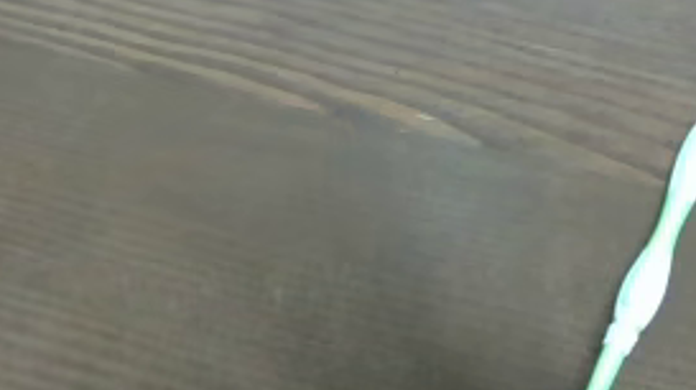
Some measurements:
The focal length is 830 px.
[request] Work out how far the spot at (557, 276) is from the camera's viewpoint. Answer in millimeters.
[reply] 270 millimeters.
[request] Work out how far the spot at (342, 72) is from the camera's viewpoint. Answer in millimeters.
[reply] 339 millimeters.
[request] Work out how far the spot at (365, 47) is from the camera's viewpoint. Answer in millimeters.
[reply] 350 millimeters.
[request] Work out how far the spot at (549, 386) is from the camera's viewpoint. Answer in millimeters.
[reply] 242 millimeters.
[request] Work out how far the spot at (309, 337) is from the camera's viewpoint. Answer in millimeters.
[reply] 253 millimeters.
